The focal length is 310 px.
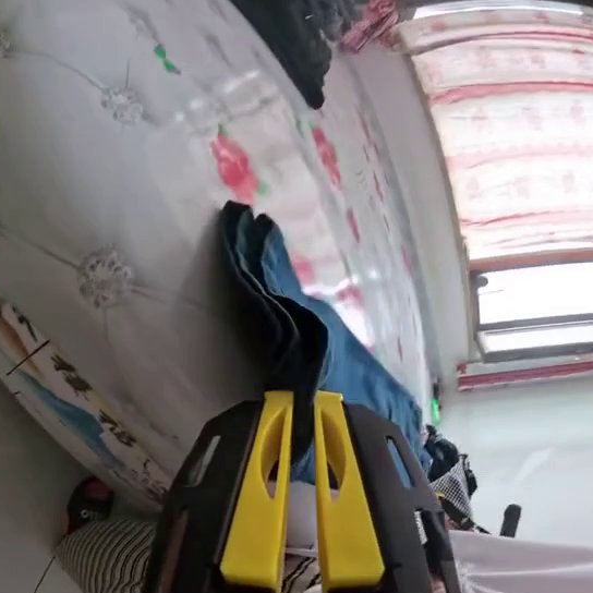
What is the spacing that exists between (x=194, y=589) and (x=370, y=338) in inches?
25.87

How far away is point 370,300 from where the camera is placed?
0.753 metres

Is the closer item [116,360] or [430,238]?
[116,360]

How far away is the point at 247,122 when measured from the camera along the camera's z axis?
1.212 ft

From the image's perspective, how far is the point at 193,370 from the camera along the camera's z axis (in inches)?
8.45

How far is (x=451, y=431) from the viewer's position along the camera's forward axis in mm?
2282

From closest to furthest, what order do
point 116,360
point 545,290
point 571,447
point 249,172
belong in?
point 116,360, point 249,172, point 571,447, point 545,290

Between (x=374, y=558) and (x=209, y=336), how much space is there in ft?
0.644

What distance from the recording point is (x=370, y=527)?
5.7 centimetres

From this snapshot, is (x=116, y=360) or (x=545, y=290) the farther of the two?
(x=545, y=290)

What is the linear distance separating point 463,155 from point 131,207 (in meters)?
2.282

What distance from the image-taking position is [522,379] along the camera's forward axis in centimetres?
226.1

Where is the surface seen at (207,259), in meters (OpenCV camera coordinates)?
(-0.069, -0.031, 0.240)

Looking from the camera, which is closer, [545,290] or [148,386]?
[148,386]

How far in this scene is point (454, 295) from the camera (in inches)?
90.36

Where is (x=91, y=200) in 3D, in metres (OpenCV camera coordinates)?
(-0.122, -0.066, 0.164)

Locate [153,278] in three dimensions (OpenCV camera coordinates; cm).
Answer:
(-9.4, -1.6, 19.6)

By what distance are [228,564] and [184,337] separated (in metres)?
0.177

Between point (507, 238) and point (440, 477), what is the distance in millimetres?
1872

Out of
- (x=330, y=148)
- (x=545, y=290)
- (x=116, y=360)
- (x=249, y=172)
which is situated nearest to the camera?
(x=116, y=360)

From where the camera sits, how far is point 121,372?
19.2 centimetres

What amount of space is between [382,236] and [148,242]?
107.0cm

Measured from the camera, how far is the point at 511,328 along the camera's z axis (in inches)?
97.31
